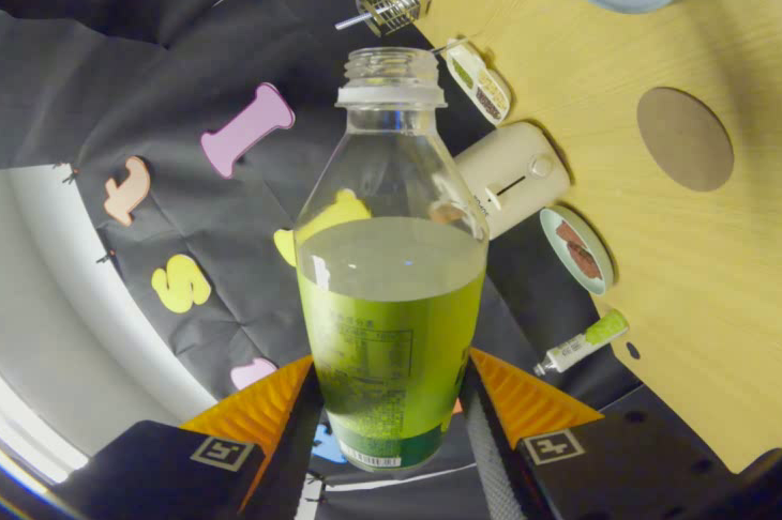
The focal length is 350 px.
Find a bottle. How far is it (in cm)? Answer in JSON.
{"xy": [389, 235], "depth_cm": 9.2}
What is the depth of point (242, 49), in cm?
79.2
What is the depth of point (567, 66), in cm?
33.2
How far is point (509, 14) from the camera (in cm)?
35.2
